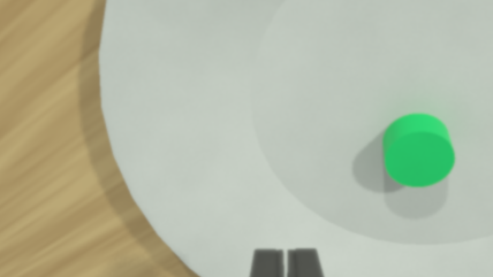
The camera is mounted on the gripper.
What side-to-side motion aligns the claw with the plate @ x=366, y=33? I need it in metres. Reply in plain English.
For the plate @ x=366, y=33: 0.027 meters right.
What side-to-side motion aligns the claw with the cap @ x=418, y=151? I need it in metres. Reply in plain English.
For the cap @ x=418, y=151: 0.045 meters right.
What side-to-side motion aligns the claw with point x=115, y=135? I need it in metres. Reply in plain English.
For point x=115, y=135: 0.054 meters left.
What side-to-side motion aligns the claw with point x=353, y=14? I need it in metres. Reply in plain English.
For point x=353, y=14: 0.023 meters right.
